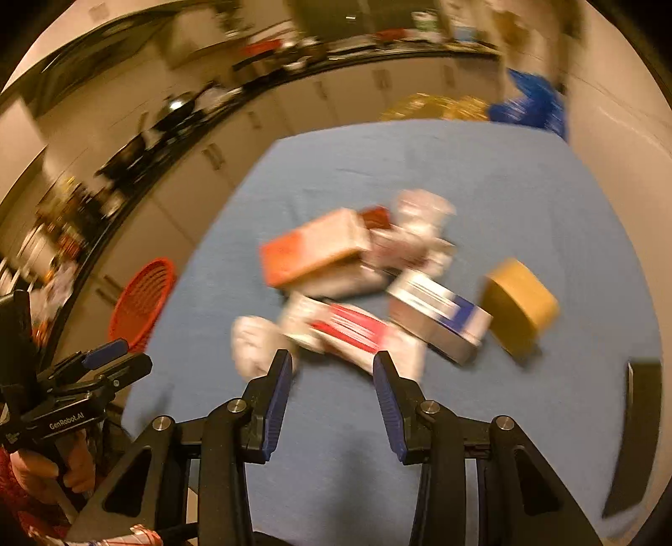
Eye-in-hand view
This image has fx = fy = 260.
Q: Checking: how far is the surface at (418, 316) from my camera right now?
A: 192 mm
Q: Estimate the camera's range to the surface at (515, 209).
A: 259 mm
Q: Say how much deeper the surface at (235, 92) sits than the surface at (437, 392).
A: 1100 mm
